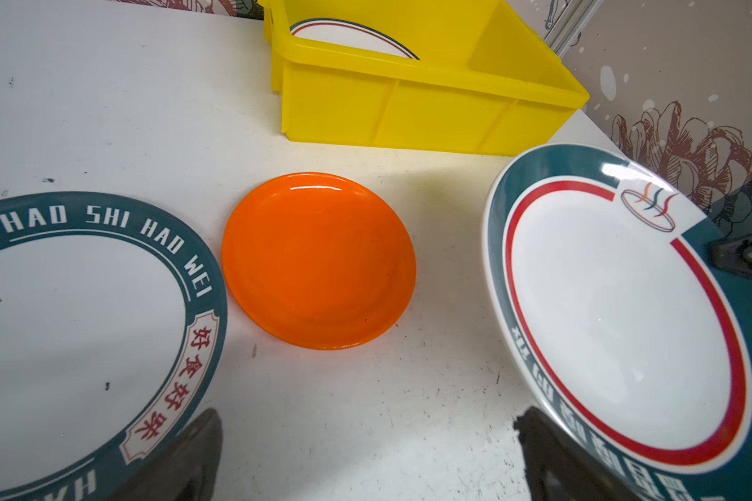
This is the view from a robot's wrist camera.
### Imagine someone sliding the orange plate at pixel (318,260) over to the bright yellow rectangular plastic bin at pixel (486,93). Right or left, in the image? Answer in JSON.
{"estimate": "right"}

### With the gripper camera view in mind, would the orange plate at pixel (318,260) be wider than 0.099 m? Answer in JSON.
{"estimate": true}

### Quick one: in the image, is the orange plate at pixel (318,260) down or up from the bright yellow rectangular plastic bin at pixel (486,93)? Answer in JSON.
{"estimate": "down"}

